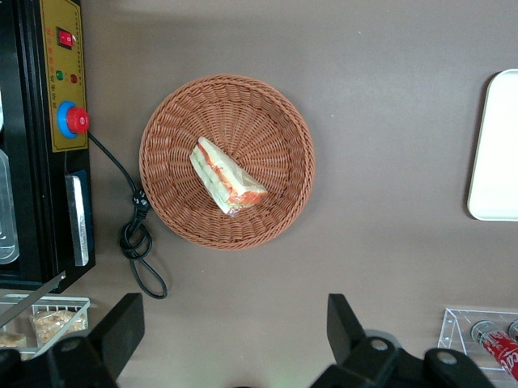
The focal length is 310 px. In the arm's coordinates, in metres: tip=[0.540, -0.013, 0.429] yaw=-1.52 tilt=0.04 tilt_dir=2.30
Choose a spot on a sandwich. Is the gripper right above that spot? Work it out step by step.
Sandwich: pixel (227, 177)
Going straight down, the gripper lands at: (259, 188)
Gap right in the picture: about -0.047 m
Gap up in the picture: about 0.024 m
Picture right, in the arm's axes = (cos(yaw), sin(yaw)) = (cos(-1.52), sin(-1.52)) = (0.051, -0.999)
Picture up, in the arm's axes = (-sin(yaw), cos(yaw)) = (0.999, 0.051)
Move = gap right * picture right + gap up * picture up = -0.047 * (0.051, -0.999) + 0.024 * (0.999, 0.051) = (0.022, 0.048) m
Target = tip + move = (0.540, -0.013) + (0.022, 0.048) = (0.562, 0.035) m
Distance to move = sqrt(0.022^2 + 0.048^2) = 0.053 m
Lined up (within 0.02 m)? 0.053 >= 0.02, so no
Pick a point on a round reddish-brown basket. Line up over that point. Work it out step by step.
Round reddish-brown basket: pixel (283, 120)
Going straight down, the gripper lands at: (259, 188)
Gap right in the picture: about 0.042 m
Gap up in the picture: about 0.110 m
Picture right, in the arm's axes = (cos(yaw), sin(yaw)) = (cos(-1.52), sin(-1.52)) = (0.051, -0.999)
Picture up, in the arm's axes = (-sin(yaw), cos(yaw)) = (0.999, 0.051)
Move = gap right * picture right + gap up * picture up = 0.042 * (0.051, -0.999) + 0.110 * (0.999, 0.051) = (0.112, -0.036) m
Target = tip + move = (0.540, -0.013) + (0.112, -0.036) = (0.652, -0.049) m
Distance to move = sqrt(0.112^2 + (-0.036)^2) = 0.118 m
Lined up to begin with (within 0.02 m)? 0.118 >= 0.02, so no
